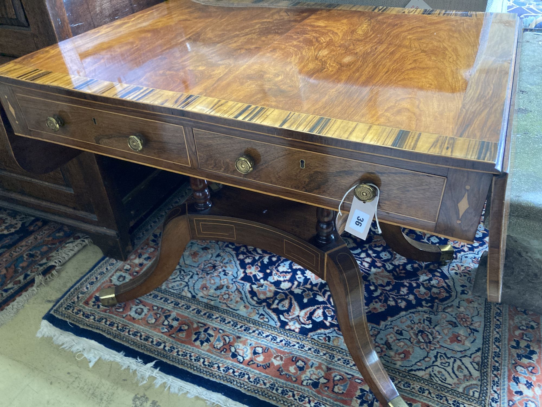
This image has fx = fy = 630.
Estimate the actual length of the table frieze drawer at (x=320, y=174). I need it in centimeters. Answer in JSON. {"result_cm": 36.7}
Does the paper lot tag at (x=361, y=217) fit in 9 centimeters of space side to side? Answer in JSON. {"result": true}
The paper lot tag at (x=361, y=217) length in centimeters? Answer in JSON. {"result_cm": 6.6}
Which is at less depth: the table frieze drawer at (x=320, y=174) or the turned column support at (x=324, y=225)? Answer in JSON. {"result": "table frieze drawer"}
